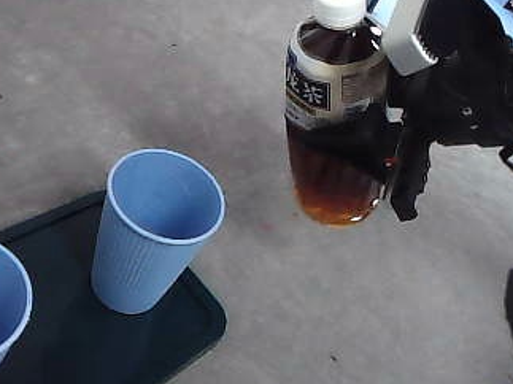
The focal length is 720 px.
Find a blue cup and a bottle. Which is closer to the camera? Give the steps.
Blue cup: pixel (162, 210), depth ≈ 55.5 cm
Bottle: pixel (335, 64), depth ≈ 46.8 cm
Depths: 46.8 < 55.5
Closer: bottle
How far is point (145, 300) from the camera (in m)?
0.54
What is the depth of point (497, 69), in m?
0.43
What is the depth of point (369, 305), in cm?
66.3
